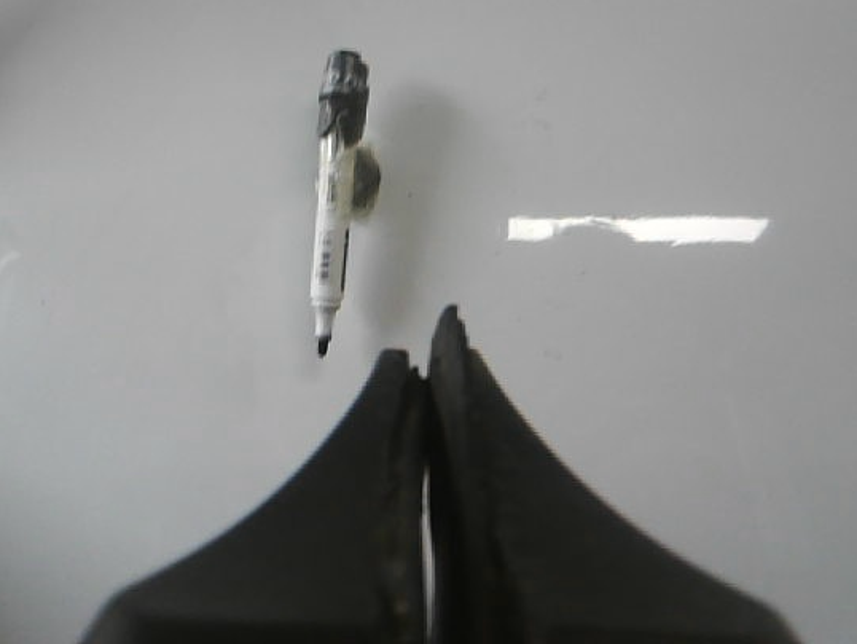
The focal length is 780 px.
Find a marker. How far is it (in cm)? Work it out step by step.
Pixel: (344, 85)
Endpoints: (330, 340), (345, 51)
Size in the image = sqrt((345 - 330)^2 + (340 - 51)^2) = 289 px
Physical size ≈ 12.8 cm
Distance = focal length * physical size / size in the image = 780 * 12.8 / 289 = 34.5 cm
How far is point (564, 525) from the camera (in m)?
0.07
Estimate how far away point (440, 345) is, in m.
0.13
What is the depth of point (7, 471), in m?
0.36
